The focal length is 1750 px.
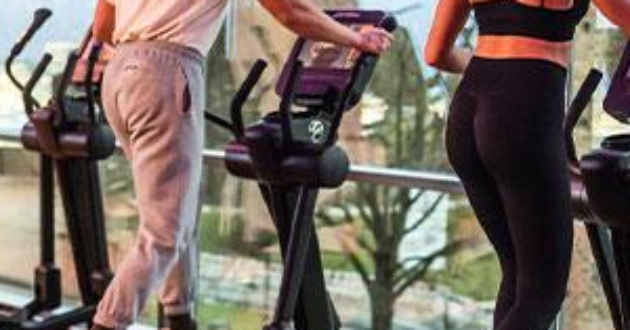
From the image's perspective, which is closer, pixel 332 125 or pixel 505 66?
pixel 505 66

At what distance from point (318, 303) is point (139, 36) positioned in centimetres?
98

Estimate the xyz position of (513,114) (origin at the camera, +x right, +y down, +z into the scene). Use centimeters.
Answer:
(45, -11, 394)

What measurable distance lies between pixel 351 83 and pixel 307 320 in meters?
0.80

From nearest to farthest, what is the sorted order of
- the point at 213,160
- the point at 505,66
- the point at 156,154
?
the point at 505,66
the point at 156,154
the point at 213,160

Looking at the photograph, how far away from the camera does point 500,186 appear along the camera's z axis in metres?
4.00

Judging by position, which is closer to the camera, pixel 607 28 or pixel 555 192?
pixel 555 192

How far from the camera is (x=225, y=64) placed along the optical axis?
7.92m

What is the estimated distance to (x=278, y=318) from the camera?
521 cm

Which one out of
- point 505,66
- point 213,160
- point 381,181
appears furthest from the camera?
point 213,160

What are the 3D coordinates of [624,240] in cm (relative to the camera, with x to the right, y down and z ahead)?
(73, 18, 410)

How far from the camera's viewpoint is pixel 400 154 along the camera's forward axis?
24.9 ft

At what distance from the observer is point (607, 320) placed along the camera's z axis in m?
6.62

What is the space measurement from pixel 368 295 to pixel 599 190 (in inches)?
158

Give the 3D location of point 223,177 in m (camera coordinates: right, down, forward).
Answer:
(-0.42, 0.06, 7.98)

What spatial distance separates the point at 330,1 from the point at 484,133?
340 cm

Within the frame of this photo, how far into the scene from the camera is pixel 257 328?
8120mm

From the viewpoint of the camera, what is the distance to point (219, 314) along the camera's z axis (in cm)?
827

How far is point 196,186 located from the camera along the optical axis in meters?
5.07

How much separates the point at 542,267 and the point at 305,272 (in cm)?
135

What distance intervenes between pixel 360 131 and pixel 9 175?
2285mm

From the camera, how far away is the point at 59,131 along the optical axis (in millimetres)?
6487

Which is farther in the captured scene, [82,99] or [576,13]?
[82,99]
